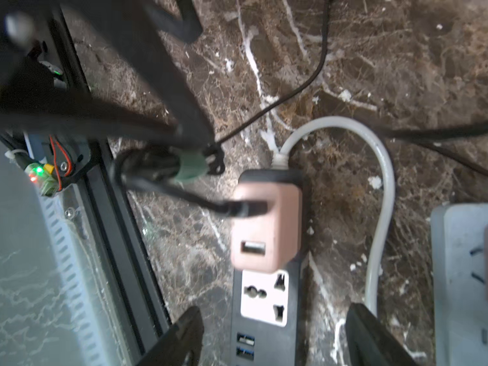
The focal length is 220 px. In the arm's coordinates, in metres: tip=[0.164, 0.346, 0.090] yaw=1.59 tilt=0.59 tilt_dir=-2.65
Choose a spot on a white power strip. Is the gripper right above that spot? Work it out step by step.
White power strip: at (264, 292)
Going straight down, the gripper lands at: (298, 280)
Offset right in the picture ≈ -0.025 m
Offset up in the picture ≈ -0.012 m
Picture right, in the arm's axes = (cos(yaw), sin(yaw)) = (cos(1.59), sin(1.59)) = (-0.019, 1.000)
Picture up, in the arm's axes = (-sin(yaw), cos(yaw)) = (-1.000, -0.019)
Move = offset right * picture right + offset up * picture up = -0.025 * (-0.019, 1.000) + (-0.012) * (-1.000, -0.019) = (0.012, -0.025) m
Goal = tip + move = (0.164, 0.346) + (0.012, -0.025) = (0.176, 0.321) m
Distance to move = sqrt(0.012^2 + (-0.025)^2) = 0.028 m
Lined up (within 0.02 m)? 0.028 >= 0.02, so no
